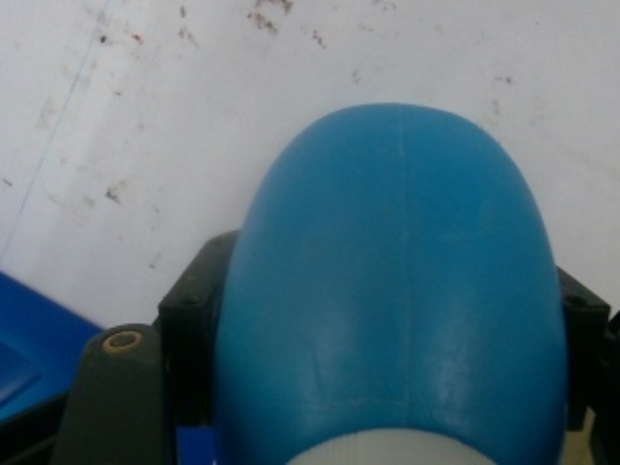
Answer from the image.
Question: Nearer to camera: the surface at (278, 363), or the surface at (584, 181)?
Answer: surface at (278, 363)

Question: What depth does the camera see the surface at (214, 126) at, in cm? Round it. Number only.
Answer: 21

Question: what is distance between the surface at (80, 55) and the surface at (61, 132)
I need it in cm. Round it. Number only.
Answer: 4

